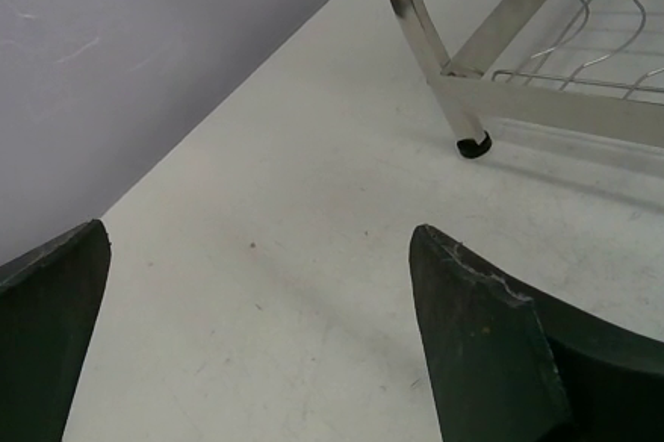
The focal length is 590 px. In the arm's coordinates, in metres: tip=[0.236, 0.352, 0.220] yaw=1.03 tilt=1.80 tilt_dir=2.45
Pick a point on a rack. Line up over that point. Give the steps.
Rack: pixel (625, 37)
Spot straight below the gripper: below the image
Offset right in the image ≈ 0.182 m
Offset up in the image ≈ 0.289 m
Image right, in the arm's axes = (cos(yaw), sin(yaw)) = (cos(1.03), sin(1.03)) = (0.515, 0.857)
Image up, in the arm's axes = (-sin(yaw), cos(yaw)) = (-0.857, 0.515)
Move = offset right × image right + offset up × image up = 0.182 × (0.515, 0.857) + 0.289 × (-0.857, 0.515) = (-0.154, 0.305) m
New position = tip + move = (0.236, 0.352) + (-0.154, 0.305) = (0.082, 0.657) m
Distance to move = √((-0.154)² + 0.305²) = 0.342 m
Lined up already (within 0.02 m)? 0.342 ≥ 0.02, so no
